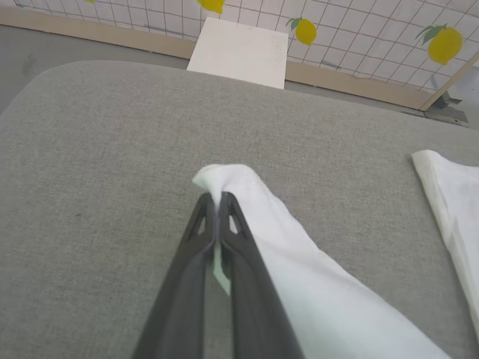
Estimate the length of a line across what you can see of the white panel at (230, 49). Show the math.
Real size ~ 22.3 cm
Edge pixels: (196, 43), (286, 61)
Apparent size = sqrt((286 - 196)**2 + (61 - 43)**2) = 92 px
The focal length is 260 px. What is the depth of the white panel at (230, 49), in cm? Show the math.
Distance = focal length * real size / apparent size = 260 * 22.3 / 92 = 63.0 cm
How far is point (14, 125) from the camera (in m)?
0.228
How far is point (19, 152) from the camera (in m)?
0.210
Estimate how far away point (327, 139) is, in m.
0.223
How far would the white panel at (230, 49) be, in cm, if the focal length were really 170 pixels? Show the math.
Distance = focal length * real size / apparent size = 170 * 22.3 / 92 = 41.2 cm
